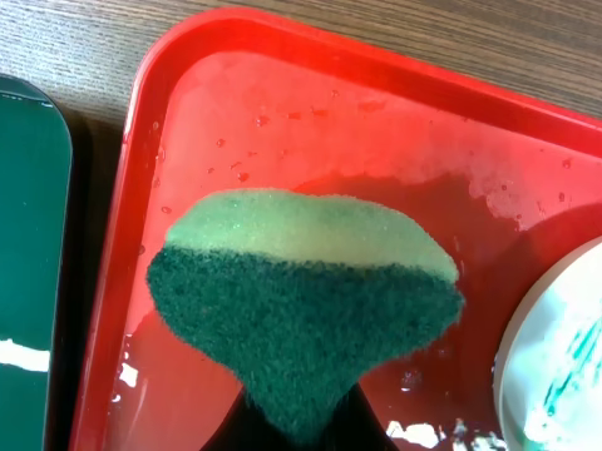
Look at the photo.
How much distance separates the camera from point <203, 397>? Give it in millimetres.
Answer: The camera is 227mm from point <203, 397>.
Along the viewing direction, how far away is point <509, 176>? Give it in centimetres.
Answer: It's roughly 22.0cm from the lens.
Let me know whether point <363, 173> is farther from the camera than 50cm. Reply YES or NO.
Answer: NO
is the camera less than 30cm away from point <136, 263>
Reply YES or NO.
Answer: YES
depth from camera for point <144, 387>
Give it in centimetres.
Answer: It's 22.2cm away.
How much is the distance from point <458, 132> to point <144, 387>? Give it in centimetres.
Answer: Looks like 21.8cm.
